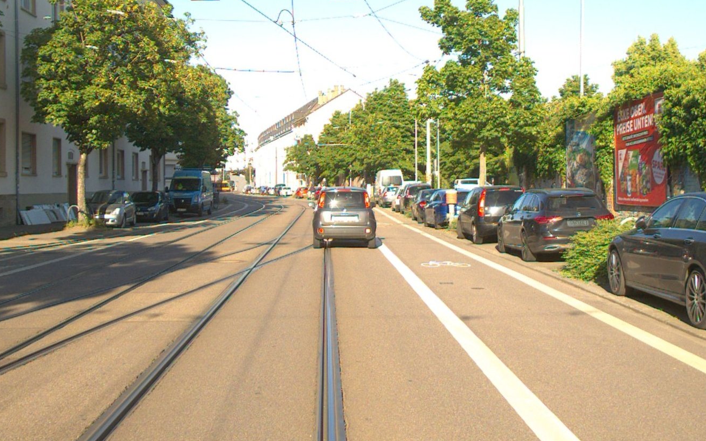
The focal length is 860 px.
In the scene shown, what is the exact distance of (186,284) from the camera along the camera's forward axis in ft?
45.8

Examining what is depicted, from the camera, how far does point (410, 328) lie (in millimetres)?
9585

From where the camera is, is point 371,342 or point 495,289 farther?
point 495,289

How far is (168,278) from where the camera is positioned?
14867 millimetres

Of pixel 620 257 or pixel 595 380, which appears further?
pixel 620 257

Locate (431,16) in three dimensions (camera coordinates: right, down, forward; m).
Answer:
(2.67, -6.55, 28.93)

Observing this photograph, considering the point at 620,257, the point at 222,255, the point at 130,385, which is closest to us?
the point at 130,385

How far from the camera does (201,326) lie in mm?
9662

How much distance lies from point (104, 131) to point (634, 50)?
5982 centimetres

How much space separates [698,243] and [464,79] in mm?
18407

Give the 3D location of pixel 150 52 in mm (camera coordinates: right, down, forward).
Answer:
(-7424, -5867, 31390)

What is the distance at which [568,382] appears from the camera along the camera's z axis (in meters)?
7.07

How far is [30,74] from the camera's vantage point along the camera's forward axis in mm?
30616

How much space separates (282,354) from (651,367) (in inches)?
129

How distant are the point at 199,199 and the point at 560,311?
39.5 meters

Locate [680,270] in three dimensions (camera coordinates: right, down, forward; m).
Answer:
(3.83, 0.55, 10.14)

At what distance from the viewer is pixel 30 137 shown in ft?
116

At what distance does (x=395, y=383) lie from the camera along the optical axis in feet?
22.8

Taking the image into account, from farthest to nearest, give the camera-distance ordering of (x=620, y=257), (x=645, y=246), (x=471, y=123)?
(x=471, y=123), (x=620, y=257), (x=645, y=246)

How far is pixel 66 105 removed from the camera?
30.2 m

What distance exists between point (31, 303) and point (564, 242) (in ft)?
32.7

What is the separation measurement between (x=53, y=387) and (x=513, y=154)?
92.1 feet

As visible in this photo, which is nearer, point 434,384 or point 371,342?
point 434,384
